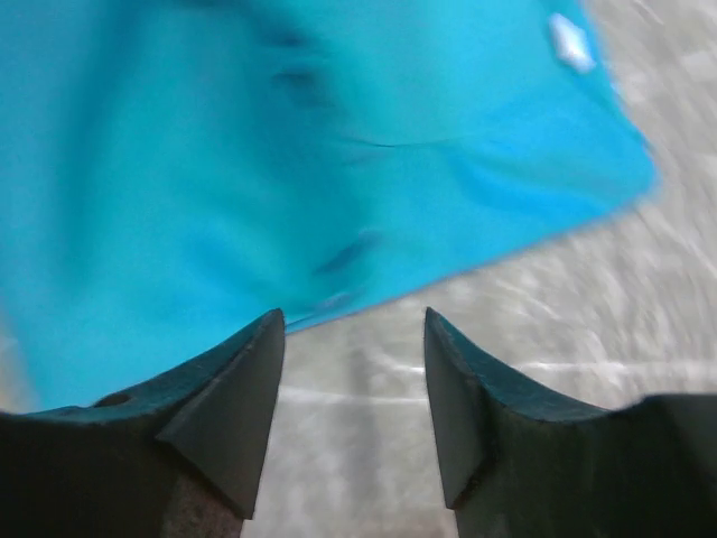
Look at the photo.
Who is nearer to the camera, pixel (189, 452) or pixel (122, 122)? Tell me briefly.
Pixel (189, 452), it seems.
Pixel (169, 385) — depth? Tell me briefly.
0.085 metres, roughly.
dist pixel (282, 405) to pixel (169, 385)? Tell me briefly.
My estimate is 0.178 metres.
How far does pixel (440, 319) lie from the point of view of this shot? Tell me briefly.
The camera is 0.133 metres from pixel (440, 319).
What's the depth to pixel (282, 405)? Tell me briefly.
The camera is 0.253 metres from pixel (282, 405).
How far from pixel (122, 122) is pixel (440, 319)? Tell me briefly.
0.192 metres or so.
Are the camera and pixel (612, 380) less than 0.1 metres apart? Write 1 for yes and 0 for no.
0
